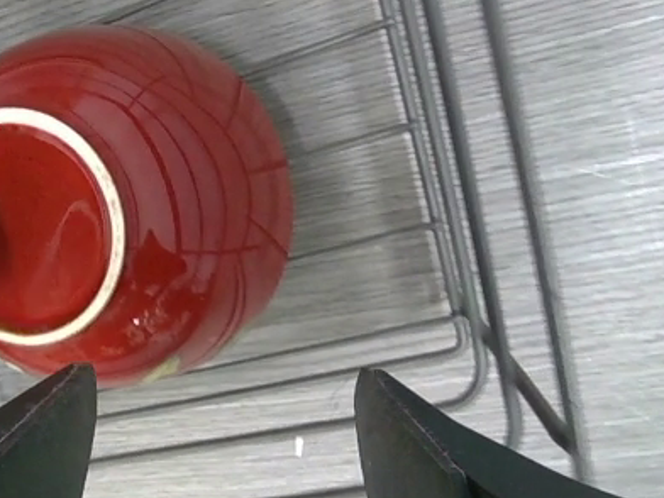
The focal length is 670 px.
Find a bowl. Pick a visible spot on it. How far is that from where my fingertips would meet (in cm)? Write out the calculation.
Where the fingertips would meet: pixel (222, 386), depth ≈ 14.9 cm
Bowl: pixel (148, 205), depth ≈ 15.9 cm
Forward = object depth − fingertip depth = 15.9 − 14.9 = 1.0 cm
Right of the fingertips ≈ -1.8 cm
Down from the fingertips ≈ -4.2 cm
Distance = √(forward² + right² + down²) = √(1.0² + (-1.8)² + (-4.2)²) = 4.7 cm
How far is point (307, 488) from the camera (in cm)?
25.9
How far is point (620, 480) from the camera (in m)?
0.23
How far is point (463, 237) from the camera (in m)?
0.22
